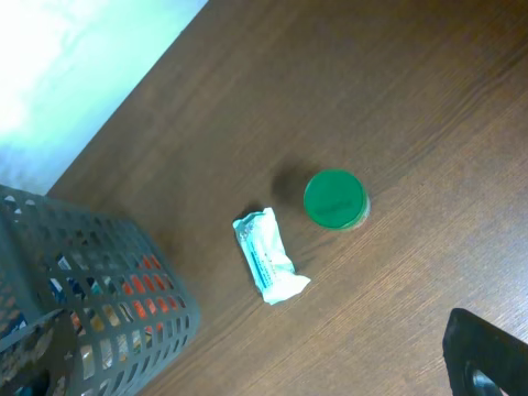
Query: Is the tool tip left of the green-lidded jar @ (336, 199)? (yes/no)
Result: Yes
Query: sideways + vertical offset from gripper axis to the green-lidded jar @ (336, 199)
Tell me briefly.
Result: Move 78 millimetres to the right and 93 millimetres down.
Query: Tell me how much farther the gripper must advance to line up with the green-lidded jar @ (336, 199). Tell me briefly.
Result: Around 282 millimetres to go.
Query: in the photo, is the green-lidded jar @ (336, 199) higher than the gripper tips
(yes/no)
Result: Yes.
